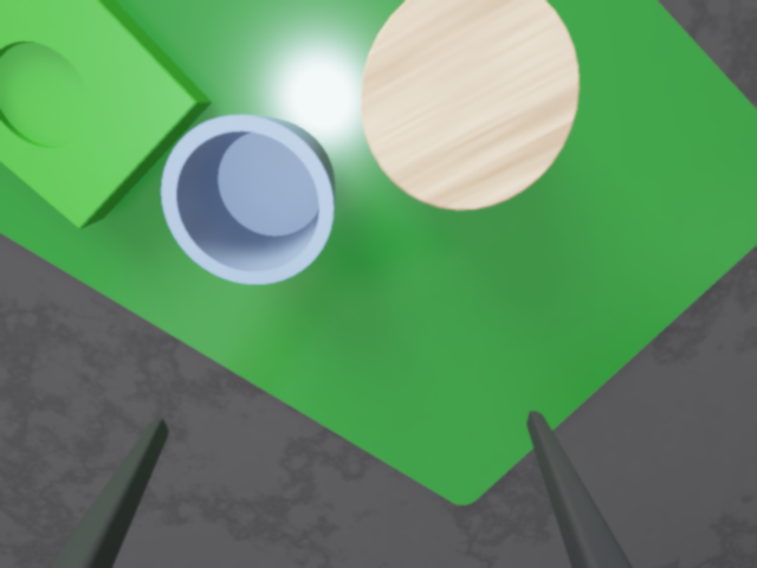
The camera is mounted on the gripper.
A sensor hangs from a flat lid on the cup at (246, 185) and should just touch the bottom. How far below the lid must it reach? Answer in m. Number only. 0.035
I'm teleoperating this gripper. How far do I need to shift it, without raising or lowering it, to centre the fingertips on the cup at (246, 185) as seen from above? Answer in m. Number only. 0.057
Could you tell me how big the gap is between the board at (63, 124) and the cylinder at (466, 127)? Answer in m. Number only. 0.052
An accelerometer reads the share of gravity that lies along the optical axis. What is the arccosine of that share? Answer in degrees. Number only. 22
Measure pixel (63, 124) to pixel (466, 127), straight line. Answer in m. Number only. 0.129
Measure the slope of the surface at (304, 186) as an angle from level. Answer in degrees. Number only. 0
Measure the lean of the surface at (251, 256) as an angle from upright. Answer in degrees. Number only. 2
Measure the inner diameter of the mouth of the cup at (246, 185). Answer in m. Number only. 0.041
